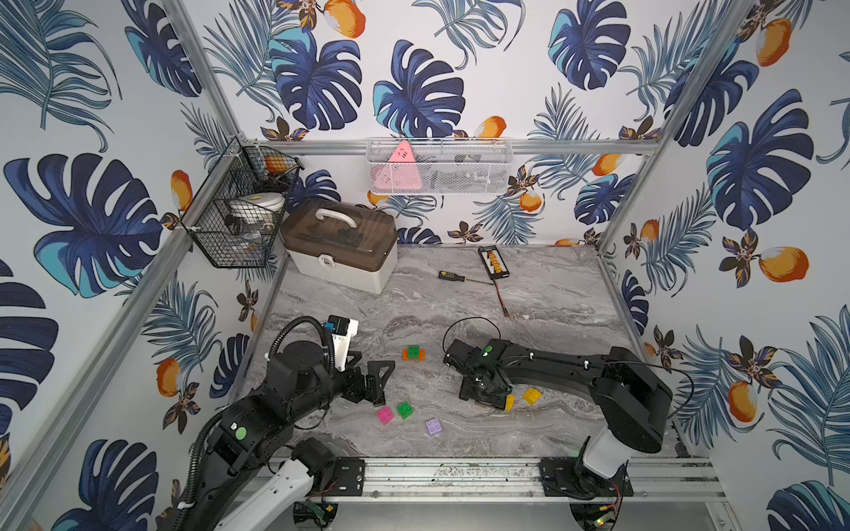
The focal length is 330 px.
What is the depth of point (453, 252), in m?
1.221
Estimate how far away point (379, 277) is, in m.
1.012
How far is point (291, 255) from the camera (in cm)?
105.5
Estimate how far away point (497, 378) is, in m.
0.611
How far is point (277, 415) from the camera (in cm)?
47.9
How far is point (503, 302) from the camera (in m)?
1.076
